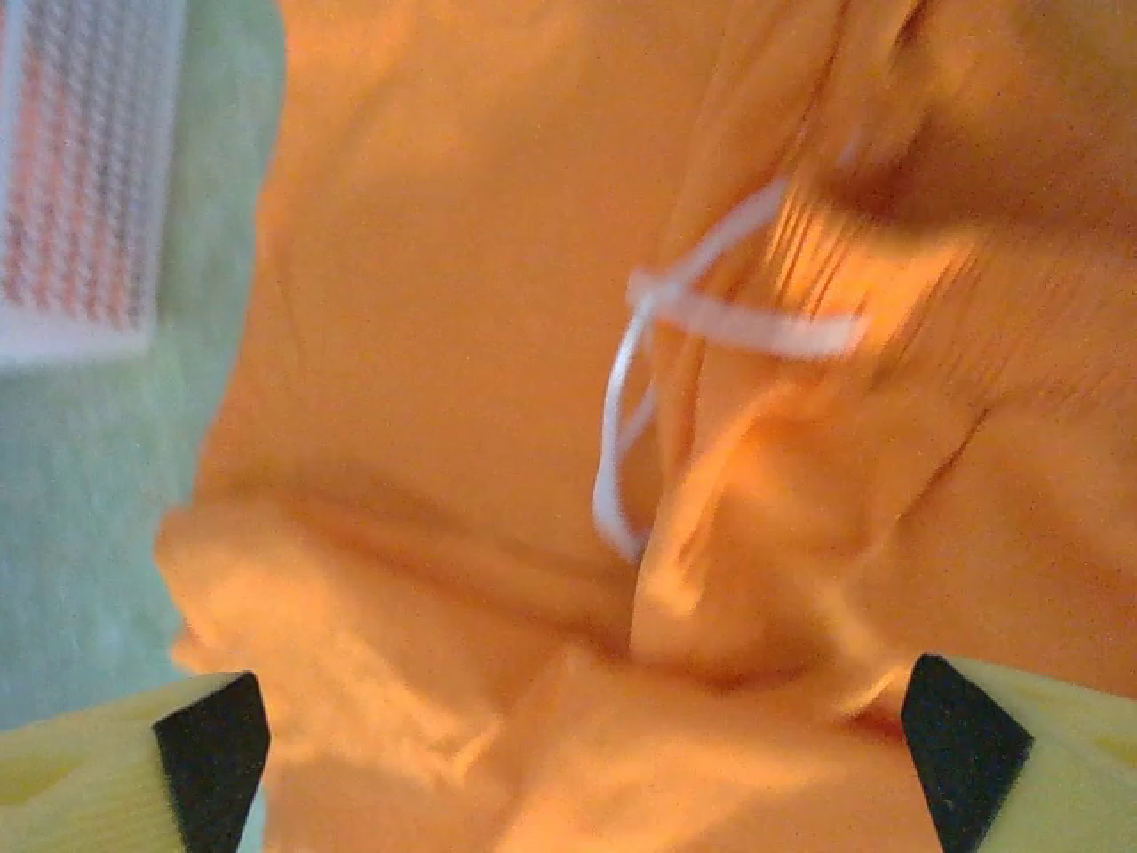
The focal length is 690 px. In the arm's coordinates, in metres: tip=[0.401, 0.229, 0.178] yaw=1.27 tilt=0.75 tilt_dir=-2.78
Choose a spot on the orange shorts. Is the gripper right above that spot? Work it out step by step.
Orange shorts: pixel (446, 267)
Going straight down, the gripper lands at: (785, 603)
Gap right in the picture ≈ -0.155 m
Gap up in the picture ≈ 0.141 m
Picture right, in the arm's axes = (cos(yaw), sin(yaw)) = (cos(1.27), sin(1.27)) = (0.296, 0.955)
Picture up, in the arm's axes = (-sin(yaw), cos(yaw)) = (-0.955, 0.296)
Move = gap right × picture right + gap up × picture up = -0.155 × (0.296, 0.955) + 0.141 × (-0.955, 0.296) = (-0.181, -0.106) m
Goal = tip + move = (0.401, 0.229) + (-0.181, -0.106) = (0.220, 0.123) m
Length of the move = √((-0.181)² + (-0.106)²) = 0.210 m
Lined up (within 0.02 m)? 0.210 ≥ 0.02, so no
